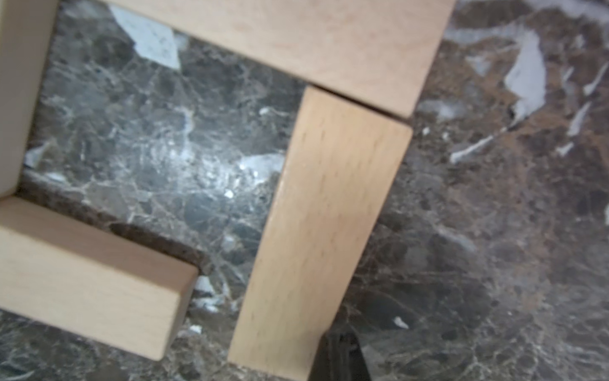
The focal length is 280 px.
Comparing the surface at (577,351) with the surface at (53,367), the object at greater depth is the surface at (53,367).
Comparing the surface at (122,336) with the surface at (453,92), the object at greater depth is the surface at (122,336).
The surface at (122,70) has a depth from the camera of 3 in.
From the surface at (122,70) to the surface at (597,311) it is 7 in.
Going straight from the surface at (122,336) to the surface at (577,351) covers 7 in.
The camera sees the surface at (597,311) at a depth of 4 in.
